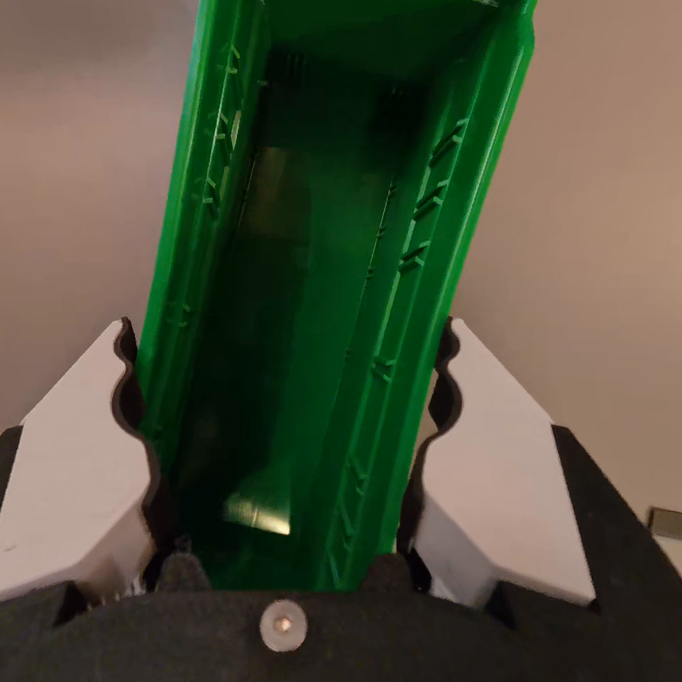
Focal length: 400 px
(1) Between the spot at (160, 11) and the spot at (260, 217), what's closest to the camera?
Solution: The spot at (260, 217), it seems.
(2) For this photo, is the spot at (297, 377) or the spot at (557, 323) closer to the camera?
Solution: The spot at (297, 377) sits closer.
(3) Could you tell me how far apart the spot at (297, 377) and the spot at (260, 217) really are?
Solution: ~8.7 centimetres
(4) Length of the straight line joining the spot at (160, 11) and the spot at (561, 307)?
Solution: Best guess: 35.0 centimetres.
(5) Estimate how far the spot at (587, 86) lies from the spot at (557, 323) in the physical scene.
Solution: It comes to 17.1 centimetres.
